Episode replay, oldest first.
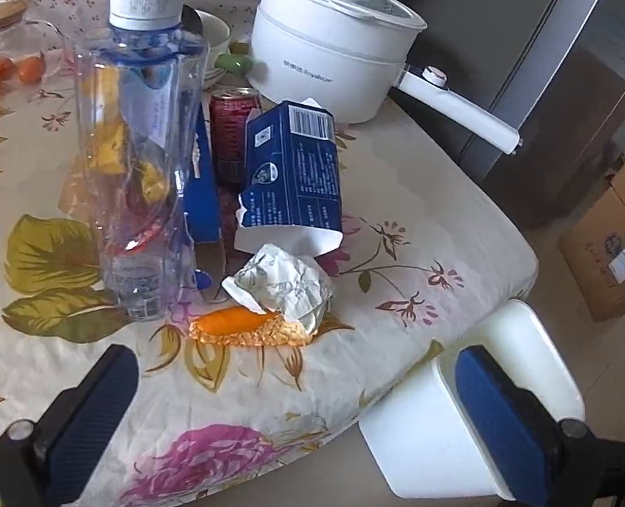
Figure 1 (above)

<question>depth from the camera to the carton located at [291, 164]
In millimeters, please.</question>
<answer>266</answer>
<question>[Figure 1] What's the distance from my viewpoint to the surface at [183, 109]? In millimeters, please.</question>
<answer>153</answer>
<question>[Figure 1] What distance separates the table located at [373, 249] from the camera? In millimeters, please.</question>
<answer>379</answer>
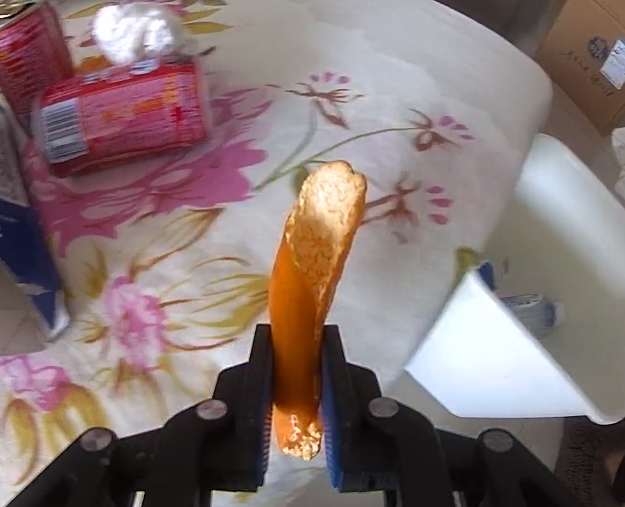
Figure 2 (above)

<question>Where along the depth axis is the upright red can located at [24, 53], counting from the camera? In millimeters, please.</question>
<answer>131</answer>
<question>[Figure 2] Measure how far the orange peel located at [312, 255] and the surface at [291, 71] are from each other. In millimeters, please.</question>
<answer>170</answer>
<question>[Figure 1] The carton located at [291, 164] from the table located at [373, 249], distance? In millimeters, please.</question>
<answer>149</answer>
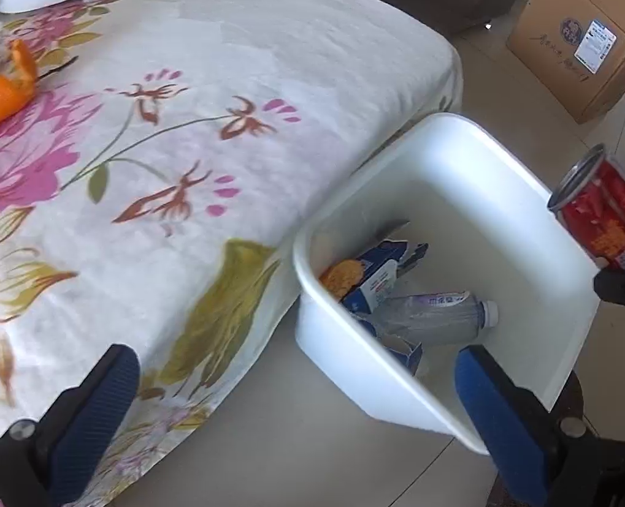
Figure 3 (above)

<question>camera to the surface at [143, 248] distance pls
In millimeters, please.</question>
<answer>167</answer>
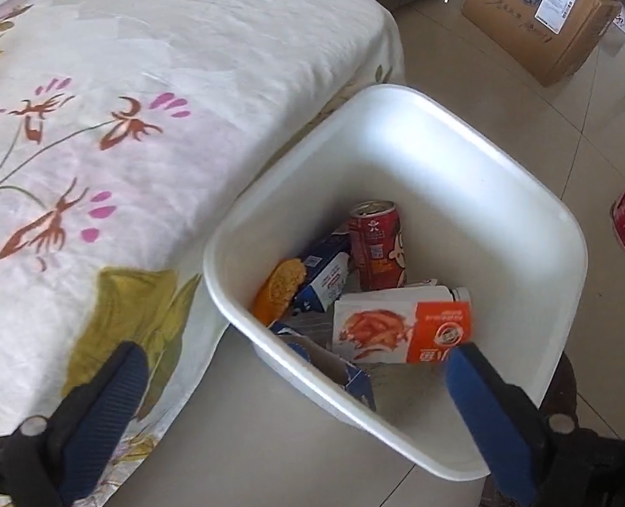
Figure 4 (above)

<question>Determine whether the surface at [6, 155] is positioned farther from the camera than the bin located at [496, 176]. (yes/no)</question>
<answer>No.</answer>
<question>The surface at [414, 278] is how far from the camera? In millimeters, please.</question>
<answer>423</answer>
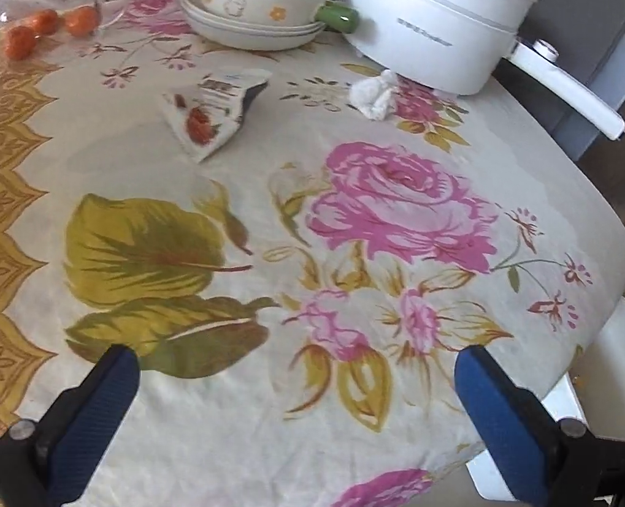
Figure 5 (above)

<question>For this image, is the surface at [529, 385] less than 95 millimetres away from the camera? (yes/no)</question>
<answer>No.</answer>
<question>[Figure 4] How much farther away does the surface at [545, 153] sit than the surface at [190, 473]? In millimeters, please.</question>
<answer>294</answer>
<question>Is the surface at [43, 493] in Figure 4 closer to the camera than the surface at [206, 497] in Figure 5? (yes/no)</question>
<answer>Yes.</answer>
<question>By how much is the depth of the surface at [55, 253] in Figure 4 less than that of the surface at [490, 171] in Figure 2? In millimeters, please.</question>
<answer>79</answer>
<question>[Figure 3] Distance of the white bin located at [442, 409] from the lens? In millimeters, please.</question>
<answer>203</answer>
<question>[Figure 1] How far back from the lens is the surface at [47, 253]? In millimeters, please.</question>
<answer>259</answer>
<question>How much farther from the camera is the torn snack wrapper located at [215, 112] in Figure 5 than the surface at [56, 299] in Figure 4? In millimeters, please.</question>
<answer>150</answer>
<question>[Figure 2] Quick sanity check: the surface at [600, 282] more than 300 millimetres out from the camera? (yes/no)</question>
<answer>Yes.</answer>
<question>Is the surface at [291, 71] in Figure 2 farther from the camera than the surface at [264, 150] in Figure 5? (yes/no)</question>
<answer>No.</answer>
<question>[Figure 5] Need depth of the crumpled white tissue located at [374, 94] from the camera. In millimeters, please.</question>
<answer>329</answer>
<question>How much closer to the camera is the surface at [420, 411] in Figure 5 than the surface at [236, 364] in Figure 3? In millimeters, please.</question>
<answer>85</answer>
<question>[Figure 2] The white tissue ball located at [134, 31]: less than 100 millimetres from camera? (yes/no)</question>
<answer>No.</answer>
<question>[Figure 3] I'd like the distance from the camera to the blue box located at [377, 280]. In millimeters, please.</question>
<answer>400</answer>
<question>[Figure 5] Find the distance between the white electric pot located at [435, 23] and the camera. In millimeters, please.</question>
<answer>327</answer>
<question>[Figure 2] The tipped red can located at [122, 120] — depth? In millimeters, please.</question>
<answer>145</answer>
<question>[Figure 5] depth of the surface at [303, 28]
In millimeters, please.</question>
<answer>345</answer>
